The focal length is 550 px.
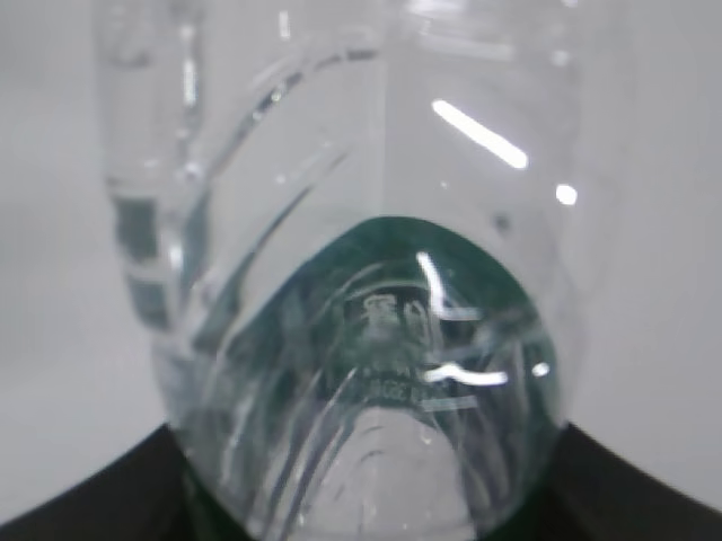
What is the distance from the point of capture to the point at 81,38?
240mm

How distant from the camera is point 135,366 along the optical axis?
1.041 ft

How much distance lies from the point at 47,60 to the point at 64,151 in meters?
0.038

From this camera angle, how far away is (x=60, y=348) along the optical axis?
257 millimetres

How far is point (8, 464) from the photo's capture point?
237 mm

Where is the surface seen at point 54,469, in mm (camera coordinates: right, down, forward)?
(-147, 104, 265)

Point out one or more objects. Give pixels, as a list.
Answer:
- bottle (372, 338)

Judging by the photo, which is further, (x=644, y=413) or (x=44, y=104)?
(x=644, y=413)

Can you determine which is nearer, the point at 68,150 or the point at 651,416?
the point at 68,150

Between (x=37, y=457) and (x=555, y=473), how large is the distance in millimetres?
258

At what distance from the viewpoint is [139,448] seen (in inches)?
3.15

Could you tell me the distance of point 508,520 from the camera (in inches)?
3.32

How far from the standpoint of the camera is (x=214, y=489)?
0.263ft

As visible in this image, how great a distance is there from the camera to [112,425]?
0.998ft

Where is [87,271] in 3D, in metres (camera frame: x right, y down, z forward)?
(-0.131, 0.010, 0.265)

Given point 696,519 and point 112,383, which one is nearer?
point 696,519

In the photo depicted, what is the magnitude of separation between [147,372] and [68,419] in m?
0.062

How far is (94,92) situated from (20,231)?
0.071m
